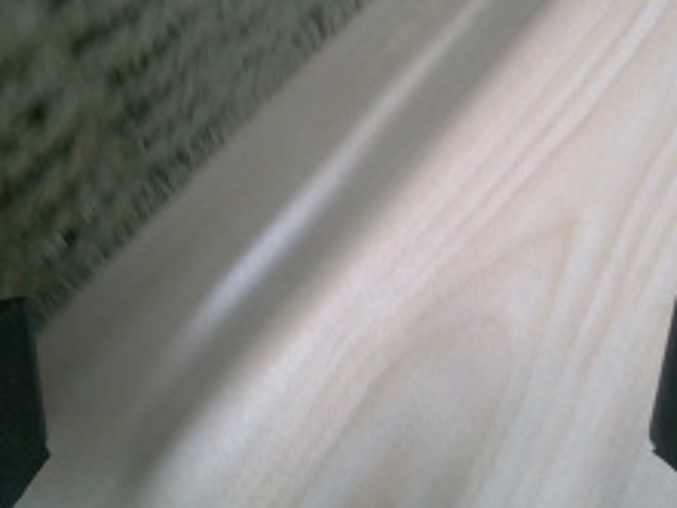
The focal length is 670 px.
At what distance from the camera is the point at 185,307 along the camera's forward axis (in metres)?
0.13

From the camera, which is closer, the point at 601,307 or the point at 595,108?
the point at 601,307

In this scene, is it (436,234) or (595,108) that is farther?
(595,108)

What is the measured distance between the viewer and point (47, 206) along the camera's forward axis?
0.10m

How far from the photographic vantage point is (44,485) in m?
0.11

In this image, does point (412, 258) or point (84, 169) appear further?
point (412, 258)

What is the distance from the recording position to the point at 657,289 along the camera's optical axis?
0.15m

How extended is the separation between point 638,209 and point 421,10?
72mm

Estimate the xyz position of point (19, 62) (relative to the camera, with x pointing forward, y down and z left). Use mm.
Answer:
(81, -24, 40)

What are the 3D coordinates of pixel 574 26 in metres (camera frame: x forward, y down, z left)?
(0.178, -0.058, -0.060)

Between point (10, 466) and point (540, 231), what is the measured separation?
0.12 metres

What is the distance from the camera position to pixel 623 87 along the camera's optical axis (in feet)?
0.56

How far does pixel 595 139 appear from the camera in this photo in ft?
0.54

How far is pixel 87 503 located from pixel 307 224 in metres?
0.07

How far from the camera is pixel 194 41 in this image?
0.368 ft

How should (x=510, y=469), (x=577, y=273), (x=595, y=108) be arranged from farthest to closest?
(x=595, y=108), (x=577, y=273), (x=510, y=469)

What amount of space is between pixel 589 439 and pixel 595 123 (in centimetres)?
7.6

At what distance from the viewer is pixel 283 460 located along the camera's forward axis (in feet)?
0.40

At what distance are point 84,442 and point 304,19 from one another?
0.10 meters

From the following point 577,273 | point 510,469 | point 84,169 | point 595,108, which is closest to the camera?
point 84,169

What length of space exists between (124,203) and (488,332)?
3.04 inches

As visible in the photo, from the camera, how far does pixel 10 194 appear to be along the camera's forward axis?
0.09 metres

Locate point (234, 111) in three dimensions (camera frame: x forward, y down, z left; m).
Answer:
(0.142, -0.030, 0.022)
